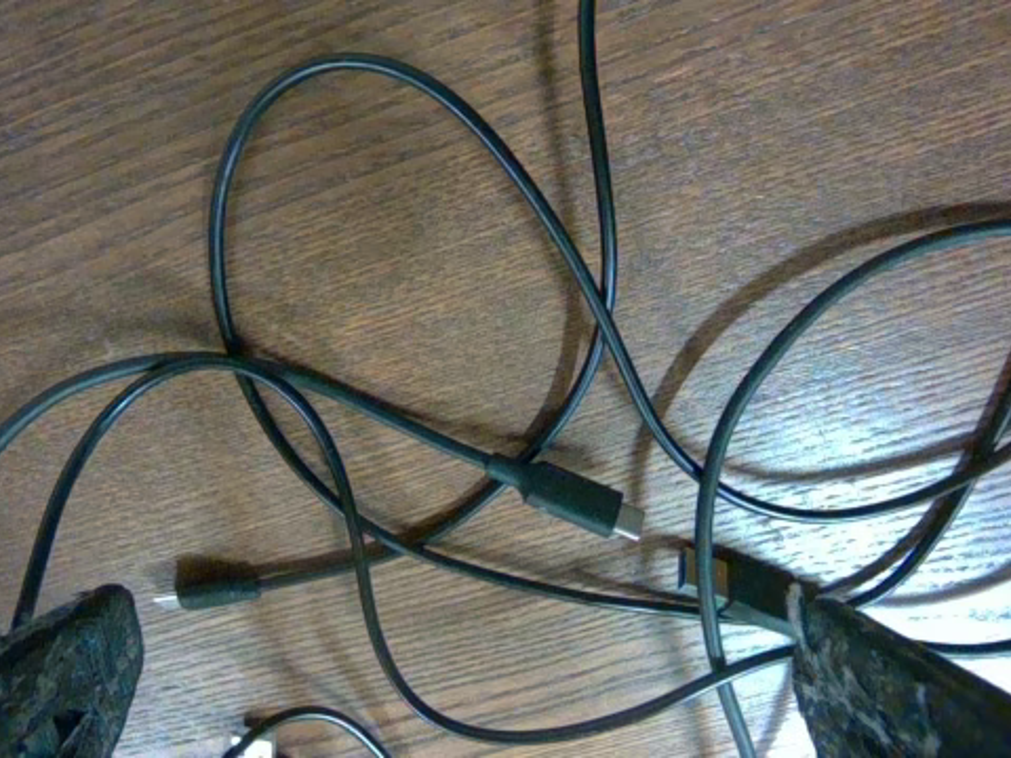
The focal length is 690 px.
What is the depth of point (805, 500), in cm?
18.3
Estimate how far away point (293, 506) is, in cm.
18.8
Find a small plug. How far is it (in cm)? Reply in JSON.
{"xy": [561, 493], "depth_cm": 17.4}
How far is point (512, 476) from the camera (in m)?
0.18
